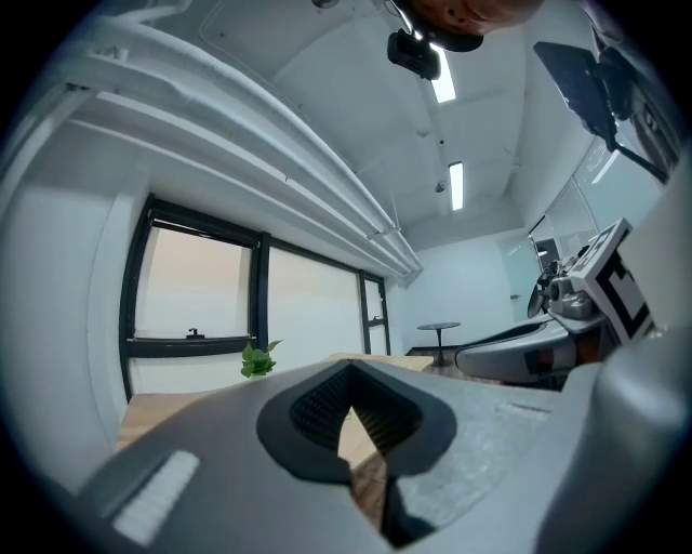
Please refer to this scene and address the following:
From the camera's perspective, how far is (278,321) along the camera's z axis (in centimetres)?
132.3

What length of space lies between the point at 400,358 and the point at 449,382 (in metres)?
1.096

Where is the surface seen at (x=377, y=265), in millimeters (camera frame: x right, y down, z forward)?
(483, -213, 2505)

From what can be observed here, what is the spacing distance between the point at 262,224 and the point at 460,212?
4.183 meters

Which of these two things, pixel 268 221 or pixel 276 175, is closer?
pixel 276 175

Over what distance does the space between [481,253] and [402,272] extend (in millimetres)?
1824

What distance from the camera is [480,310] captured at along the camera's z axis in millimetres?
2765

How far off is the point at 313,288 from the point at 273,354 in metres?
0.786

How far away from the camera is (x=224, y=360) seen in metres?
0.893

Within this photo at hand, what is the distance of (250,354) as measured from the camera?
0.588m

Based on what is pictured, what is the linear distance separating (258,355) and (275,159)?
105.0 cm

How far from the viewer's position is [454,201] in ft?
7.703

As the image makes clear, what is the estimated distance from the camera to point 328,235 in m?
1.584

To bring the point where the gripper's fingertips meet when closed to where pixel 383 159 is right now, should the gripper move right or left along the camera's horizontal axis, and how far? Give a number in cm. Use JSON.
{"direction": "right", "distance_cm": 53.4}

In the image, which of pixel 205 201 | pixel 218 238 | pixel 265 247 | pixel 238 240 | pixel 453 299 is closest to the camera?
pixel 205 201

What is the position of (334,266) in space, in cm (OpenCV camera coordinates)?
(-15.7, -16.5, 212.2)

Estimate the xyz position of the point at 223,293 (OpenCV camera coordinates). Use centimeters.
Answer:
(-86.9, 10.2, 99.6)

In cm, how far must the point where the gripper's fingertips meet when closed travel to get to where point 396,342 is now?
319.0

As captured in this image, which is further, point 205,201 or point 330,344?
point 330,344

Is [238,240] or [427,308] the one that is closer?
[238,240]

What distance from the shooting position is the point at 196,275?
33.65 inches

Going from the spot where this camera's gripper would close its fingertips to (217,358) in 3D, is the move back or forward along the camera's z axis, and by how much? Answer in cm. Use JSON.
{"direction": "forward", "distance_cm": 74.9}

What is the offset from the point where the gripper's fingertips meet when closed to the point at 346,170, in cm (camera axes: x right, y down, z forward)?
(-0.9, -78.8, 87.6)

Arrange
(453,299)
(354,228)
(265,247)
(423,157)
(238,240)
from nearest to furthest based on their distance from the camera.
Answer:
(238,240)
(265,247)
(354,228)
(423,157)
(453,299)

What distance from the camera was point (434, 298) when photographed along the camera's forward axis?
3353 millimetres

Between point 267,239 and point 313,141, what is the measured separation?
83.9 cm

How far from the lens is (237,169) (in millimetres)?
843
